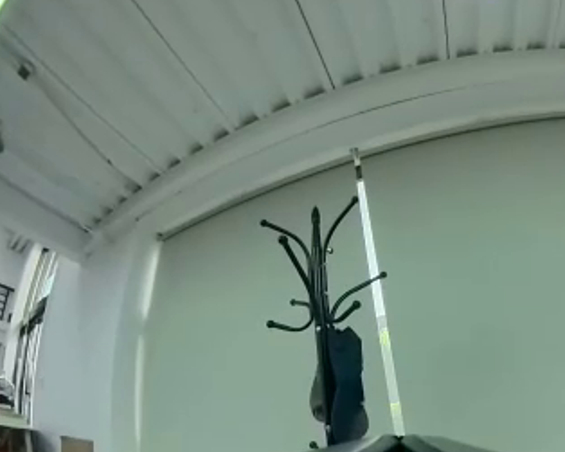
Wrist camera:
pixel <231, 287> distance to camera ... 1628 mm
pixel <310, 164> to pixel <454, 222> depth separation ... 665 mm
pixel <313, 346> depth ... 1138 mm
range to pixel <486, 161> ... 1176 mm
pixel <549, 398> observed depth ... 492 mm
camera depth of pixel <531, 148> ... 1075 mm
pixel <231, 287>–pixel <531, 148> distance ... 1870 mm
